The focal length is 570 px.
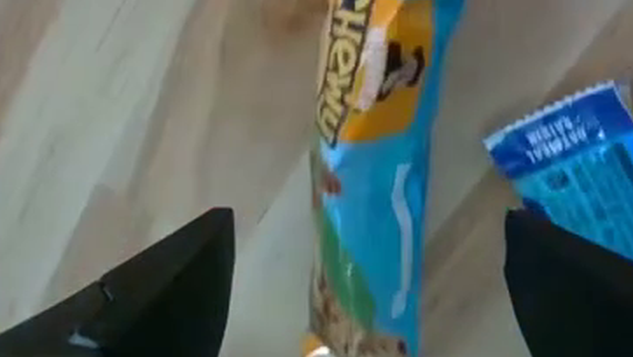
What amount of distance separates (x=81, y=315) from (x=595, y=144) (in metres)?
0.11

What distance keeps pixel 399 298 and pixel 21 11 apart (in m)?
0.11

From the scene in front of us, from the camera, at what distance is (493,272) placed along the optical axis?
165mm

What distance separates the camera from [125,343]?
0.204ft

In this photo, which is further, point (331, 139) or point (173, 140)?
point (173, 140)

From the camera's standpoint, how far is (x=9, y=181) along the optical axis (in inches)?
6.02

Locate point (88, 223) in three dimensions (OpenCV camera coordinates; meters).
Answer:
(-0.064, 0.012, 0.159)

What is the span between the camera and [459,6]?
10.8 cm

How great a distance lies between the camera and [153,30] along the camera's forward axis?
0.13m

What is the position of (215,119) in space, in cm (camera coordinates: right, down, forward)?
(-2.5, -1.5, 14.3)

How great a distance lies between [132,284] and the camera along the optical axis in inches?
2.95

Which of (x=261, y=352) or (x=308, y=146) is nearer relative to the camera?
(x=308, y=146)

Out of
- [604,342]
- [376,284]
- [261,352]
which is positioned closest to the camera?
[604,342]

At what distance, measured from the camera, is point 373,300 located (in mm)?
132

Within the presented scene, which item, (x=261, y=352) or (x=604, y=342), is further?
(x=261, y=352)

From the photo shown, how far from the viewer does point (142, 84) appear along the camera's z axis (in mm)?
139

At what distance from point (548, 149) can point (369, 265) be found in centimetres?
4.9

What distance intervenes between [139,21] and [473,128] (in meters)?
0.09

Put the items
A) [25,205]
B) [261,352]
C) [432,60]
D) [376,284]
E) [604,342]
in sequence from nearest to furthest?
[604,342] < [432,60] < [376,284] < [25,205] < [261,352]

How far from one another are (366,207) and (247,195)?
44 millimetres

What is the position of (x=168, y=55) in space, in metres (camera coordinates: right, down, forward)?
(-0.036, -0.030, 0.135)

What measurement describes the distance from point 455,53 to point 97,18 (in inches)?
3.36

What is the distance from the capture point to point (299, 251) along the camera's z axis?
16.3cm
